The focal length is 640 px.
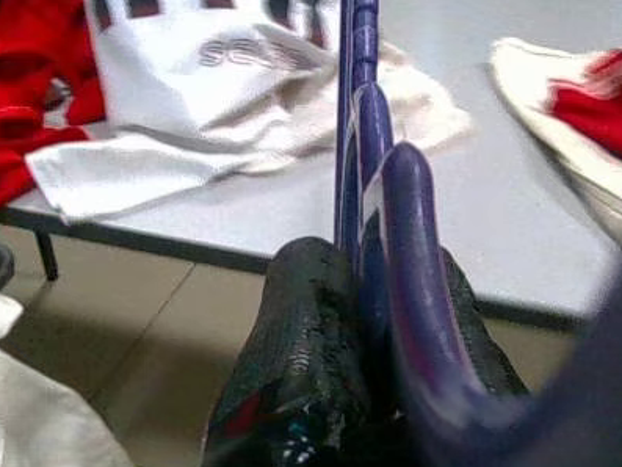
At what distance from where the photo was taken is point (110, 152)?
14.21 inches

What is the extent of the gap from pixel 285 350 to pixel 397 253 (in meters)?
0.017

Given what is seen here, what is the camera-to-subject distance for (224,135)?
37.9 centimetres

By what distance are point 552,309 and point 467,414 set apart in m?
0.252

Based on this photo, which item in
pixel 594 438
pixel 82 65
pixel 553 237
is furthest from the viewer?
pixel 82 65

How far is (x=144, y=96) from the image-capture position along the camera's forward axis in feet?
1.259

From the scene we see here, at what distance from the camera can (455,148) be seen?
17.05 inches

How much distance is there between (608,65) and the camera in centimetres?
50.1

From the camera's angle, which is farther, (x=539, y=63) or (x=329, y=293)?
(x=539, y=63)

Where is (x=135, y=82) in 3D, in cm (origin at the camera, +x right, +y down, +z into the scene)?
(-10.8, -9.3, 38.6)

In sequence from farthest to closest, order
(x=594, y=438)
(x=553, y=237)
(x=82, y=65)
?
(x=82, y=65) → (x=553, y=237) → (x=594, y=438)

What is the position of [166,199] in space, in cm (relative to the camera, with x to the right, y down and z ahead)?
(-8.4, -2.0, 37.2)

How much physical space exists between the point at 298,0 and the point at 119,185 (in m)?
0.178

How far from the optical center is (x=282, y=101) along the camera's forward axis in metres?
0.420

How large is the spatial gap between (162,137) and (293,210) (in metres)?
0.097

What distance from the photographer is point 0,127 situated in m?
0.408

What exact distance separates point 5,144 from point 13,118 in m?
0.019

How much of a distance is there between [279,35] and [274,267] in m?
0.332

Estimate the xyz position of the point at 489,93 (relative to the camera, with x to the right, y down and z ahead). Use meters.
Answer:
(0.143, -0.113, 0.505)

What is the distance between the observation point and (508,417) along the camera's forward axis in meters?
0.073

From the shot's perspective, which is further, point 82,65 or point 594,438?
point 82,65

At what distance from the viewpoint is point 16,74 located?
46.5cm
